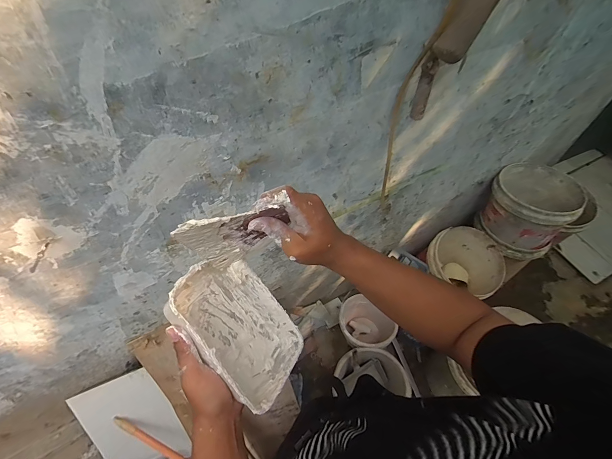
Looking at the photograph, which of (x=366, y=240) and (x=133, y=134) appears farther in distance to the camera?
(x=366, y=240)

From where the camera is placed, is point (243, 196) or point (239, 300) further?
point (243, 196)

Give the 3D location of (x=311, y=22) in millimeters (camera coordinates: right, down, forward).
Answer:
(9, -315, 472)

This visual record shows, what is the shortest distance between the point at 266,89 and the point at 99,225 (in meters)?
0.386

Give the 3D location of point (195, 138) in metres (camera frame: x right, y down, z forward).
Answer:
(-0.186, -0.153, 0.522)

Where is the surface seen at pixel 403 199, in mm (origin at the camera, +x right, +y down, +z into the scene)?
(353, -107, 1124)

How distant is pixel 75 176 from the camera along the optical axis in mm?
474

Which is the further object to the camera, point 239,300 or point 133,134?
point 133,134

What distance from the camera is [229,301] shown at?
40.0 cm

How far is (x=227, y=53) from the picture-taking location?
0.444 m

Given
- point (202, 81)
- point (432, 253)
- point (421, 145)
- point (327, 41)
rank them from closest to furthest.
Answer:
point (202, 81), point (327, 41), point (421, 145), point (432, 253)

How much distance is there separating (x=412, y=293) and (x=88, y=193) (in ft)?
1.717

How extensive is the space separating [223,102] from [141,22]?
0.492 feet

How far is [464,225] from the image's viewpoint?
4.895 ft

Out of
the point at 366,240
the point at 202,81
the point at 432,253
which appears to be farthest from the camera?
the point at 432,253

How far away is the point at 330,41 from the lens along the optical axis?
51.1 cm

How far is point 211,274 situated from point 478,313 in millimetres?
345

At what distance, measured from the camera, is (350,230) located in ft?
3.605

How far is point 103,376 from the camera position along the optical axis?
1003mm

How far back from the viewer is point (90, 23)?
0.348m

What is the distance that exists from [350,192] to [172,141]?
53.6 cm

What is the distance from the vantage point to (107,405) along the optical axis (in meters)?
1.036

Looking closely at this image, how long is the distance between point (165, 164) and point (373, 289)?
1.323ft
